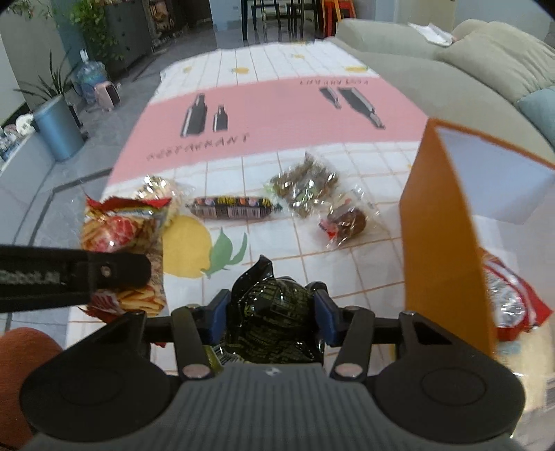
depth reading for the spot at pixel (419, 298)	18.5 centimetres.
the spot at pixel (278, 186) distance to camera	29.6 centimetres.
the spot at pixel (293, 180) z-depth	28.8 centimetres.
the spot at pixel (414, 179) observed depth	23.2 centimetres.
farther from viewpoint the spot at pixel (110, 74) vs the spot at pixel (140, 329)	The spot at pixel (110, 74).
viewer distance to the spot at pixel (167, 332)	8.0 centimetres.
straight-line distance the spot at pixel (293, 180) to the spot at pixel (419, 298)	18.1 centimetres.
